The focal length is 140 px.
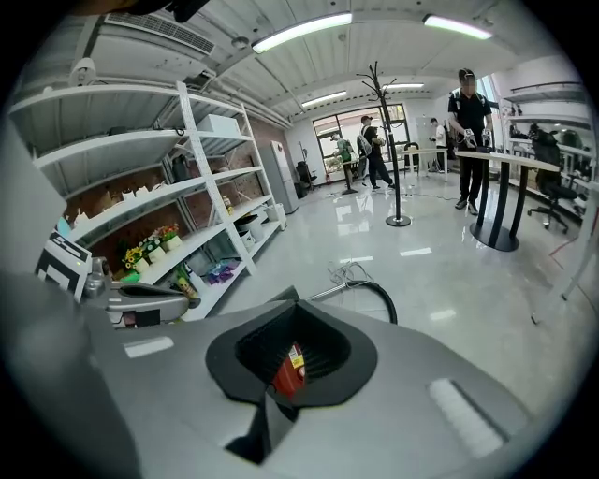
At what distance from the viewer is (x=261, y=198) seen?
1723mm

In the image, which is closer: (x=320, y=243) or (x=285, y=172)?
(x=320, y=243)

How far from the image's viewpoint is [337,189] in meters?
3.86

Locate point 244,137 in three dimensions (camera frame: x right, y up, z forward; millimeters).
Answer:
(-635, 1199, 1403)

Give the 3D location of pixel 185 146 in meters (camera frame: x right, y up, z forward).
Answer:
(-1.001, 0.815, 0.920)

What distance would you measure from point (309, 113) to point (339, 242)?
16.342 feet

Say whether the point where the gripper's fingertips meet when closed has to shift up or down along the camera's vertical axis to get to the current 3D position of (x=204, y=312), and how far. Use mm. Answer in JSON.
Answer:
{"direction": "down", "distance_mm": 449}

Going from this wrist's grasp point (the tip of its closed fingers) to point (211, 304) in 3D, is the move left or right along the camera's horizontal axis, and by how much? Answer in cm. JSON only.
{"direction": "left", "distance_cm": 60.3}

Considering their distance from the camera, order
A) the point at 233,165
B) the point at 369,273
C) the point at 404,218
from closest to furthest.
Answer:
the point at 369,273 < the point at 404,218 < the point at 233,165

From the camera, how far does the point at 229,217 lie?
1.14 meters

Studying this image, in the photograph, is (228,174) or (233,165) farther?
(233,165)

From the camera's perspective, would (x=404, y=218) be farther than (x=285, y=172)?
No

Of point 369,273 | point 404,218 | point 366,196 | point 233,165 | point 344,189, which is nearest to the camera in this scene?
point 369,273

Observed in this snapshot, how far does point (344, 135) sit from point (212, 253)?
204.24 inches

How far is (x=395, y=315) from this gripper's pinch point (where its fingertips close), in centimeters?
75.5

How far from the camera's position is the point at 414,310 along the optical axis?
1.872ft

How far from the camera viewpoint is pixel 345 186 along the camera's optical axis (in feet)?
12.86

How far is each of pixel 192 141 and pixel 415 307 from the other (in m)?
1.82

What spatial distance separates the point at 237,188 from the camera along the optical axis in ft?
6.81

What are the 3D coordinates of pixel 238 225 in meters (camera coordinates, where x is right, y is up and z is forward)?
(-0.636, 0.126, 1.419)

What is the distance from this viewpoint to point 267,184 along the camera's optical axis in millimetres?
1832

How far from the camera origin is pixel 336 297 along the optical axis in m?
0.83

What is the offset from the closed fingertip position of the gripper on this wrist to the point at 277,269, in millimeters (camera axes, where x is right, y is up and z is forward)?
(-185, -245, 1166)

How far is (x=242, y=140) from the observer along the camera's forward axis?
147.3cm

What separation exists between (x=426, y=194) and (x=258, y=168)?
2665 millimetres

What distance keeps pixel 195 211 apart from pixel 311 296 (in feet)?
5.03

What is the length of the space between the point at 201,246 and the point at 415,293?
76.59 inches
